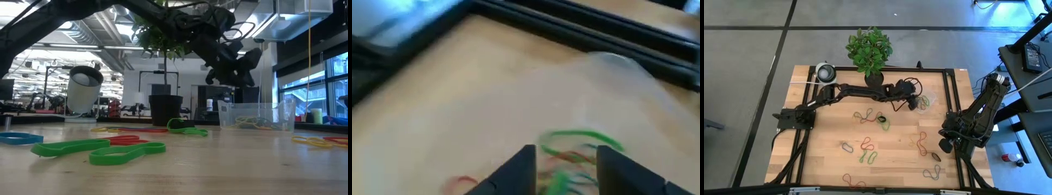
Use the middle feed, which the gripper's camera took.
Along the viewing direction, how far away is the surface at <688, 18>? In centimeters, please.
Around 39.7 cm.
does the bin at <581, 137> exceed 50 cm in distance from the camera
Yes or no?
no
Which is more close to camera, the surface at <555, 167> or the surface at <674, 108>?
The surface at <555, 167>, I think.
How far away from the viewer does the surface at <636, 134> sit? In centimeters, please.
I'd estimate 26.0 cm.
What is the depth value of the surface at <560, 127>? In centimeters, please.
It's roughly 26.2 cm from the lens.
